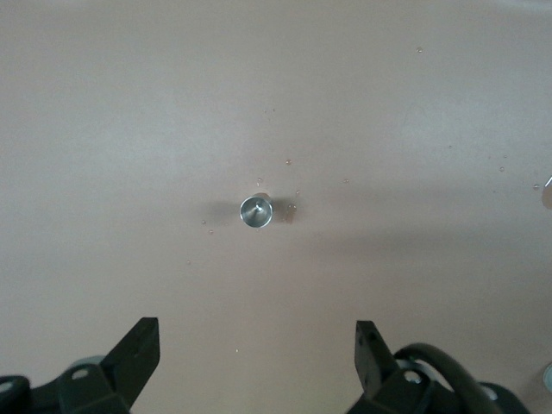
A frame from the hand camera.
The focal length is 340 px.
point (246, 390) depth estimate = 67.3 cm
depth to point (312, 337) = 65.7 cm
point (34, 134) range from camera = 60.7 cm
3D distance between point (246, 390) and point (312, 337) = 17.6 cm
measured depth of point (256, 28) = 58.1 cm
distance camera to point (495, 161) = 61.0 cm
